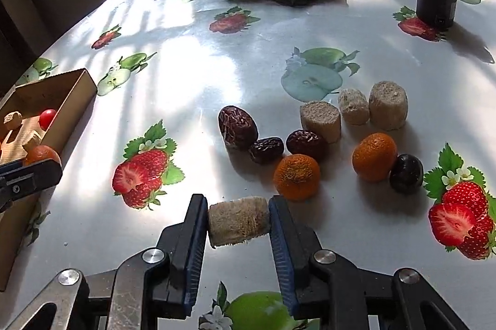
depth check: moving the small beige chunk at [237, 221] to the orange at [296, 177], does it go closer to the camera or farther from it? Farther.
Does the orange at [296, 177] span more than 1 cm in width? Yes.
